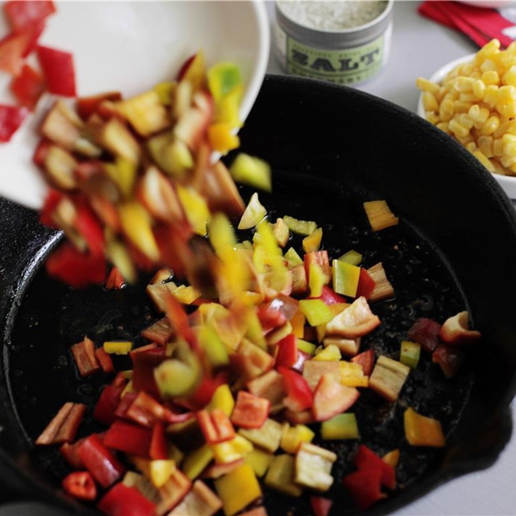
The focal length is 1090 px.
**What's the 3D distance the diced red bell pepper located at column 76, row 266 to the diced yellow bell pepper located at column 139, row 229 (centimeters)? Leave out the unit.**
3.4

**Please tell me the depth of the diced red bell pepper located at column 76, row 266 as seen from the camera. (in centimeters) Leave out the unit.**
39.4

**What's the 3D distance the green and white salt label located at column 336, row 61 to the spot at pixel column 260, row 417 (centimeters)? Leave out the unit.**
20.4

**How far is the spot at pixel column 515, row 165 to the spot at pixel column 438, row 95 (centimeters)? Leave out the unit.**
5.5

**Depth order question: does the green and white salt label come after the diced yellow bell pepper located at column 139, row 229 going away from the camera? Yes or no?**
yes

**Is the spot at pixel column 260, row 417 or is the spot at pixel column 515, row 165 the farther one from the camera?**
spot at pixel column 515, row 165

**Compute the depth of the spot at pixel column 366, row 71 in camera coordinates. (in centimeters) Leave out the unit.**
54.6

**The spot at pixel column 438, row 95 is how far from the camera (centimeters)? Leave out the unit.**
51.1

